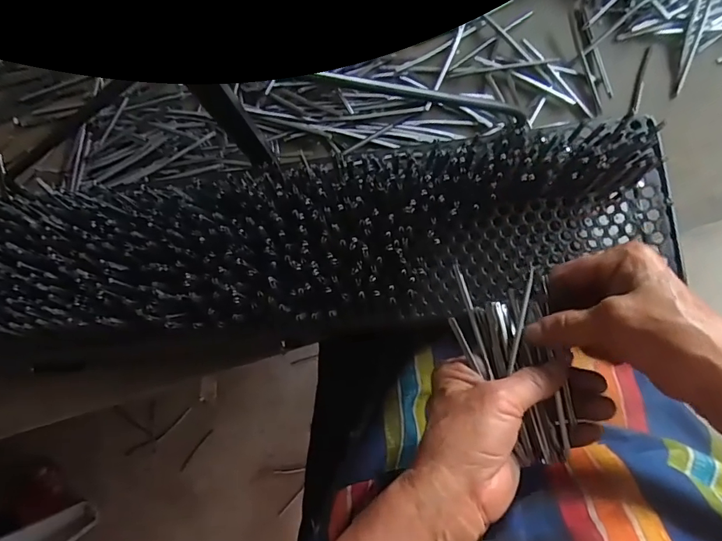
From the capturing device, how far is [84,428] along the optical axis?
933mm

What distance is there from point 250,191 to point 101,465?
0.91 meters

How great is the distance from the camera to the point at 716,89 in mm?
452

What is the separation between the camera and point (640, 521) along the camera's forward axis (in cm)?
26.0

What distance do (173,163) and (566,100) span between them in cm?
40.1

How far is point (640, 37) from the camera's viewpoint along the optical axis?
1.537ft

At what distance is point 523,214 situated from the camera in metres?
0.36

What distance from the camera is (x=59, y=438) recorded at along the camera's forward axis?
2.978ft

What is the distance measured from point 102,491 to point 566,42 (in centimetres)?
114.9

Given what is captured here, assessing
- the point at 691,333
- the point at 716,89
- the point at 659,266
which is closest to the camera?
the point at 691,333

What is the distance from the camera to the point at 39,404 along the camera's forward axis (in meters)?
0.44

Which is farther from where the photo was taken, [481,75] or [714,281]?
[714,281]

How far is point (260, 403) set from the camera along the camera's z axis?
37.87 inches

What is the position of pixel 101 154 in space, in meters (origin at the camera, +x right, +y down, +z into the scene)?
(-0.281, -0.126, 0.500)

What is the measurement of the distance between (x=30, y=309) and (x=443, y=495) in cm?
33.2

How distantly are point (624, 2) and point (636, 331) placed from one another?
1.249 feet

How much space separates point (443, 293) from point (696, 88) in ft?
1.09

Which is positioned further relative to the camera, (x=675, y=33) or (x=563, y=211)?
(x=675, y=33)

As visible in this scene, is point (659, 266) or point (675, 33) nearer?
point (659, 266)

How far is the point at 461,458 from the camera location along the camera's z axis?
0.26 m

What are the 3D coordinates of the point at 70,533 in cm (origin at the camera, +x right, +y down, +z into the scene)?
(-53.6, 48.5, 84.0)

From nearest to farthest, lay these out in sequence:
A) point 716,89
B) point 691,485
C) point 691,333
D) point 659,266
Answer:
1. point 691,333
2. point 659,266
3. point 691,485
4. point 716,89

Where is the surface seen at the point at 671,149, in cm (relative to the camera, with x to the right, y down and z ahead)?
(29.7, -11.6, 45.7)
